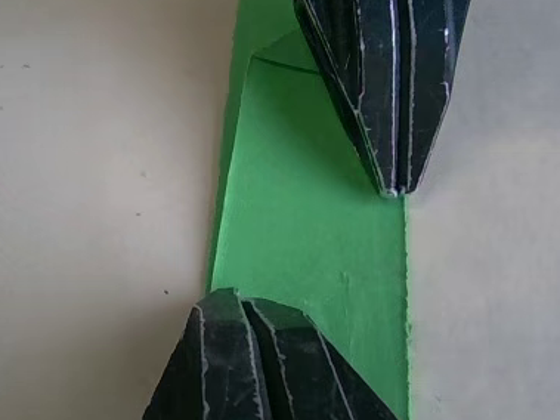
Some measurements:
Operator: What's the spatial distance between pixel (39,203) and the strip located at (311,210) in inches?
Robot: 2.2
Operator: Please report the distance between the lens and pixel (364,309). [inches]
Robot: 4.1
